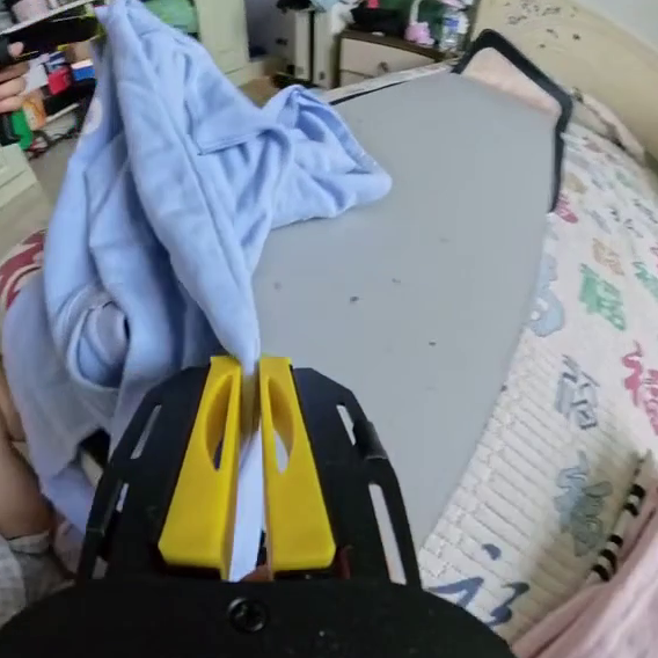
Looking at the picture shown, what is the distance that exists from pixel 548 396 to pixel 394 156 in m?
0.404

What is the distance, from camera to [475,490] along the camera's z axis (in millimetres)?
237

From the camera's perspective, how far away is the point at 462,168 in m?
0.509

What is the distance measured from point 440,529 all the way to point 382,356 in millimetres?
147

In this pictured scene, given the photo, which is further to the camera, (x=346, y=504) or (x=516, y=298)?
(x=516, y=298)

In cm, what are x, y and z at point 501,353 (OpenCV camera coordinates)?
(17.0, 2.1, 30.5)

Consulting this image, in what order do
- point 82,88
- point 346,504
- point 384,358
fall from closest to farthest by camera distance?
point 346,504 < point 384,358 < point 82,88

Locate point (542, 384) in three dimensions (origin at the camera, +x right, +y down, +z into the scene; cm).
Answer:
(22.1, 4.9, 30.2)

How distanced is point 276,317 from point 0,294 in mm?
347

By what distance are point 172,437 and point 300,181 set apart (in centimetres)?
32.1

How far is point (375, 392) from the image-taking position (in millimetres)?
261

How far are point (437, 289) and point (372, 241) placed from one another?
0.087m

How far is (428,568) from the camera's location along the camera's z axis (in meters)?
0.199

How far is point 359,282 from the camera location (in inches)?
12.75

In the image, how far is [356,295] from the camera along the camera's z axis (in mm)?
314

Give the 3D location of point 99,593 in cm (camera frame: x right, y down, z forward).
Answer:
(-3.7, 4.5, 3.4)

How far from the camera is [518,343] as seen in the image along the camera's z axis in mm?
317

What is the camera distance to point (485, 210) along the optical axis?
43.9cm

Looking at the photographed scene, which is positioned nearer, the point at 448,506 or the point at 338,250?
the point at 448,506

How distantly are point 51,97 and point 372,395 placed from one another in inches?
99.19

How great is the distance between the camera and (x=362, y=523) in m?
0.063

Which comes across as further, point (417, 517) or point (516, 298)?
point (516, 298)

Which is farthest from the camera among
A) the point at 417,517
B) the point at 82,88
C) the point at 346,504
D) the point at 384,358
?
the point at 82,88
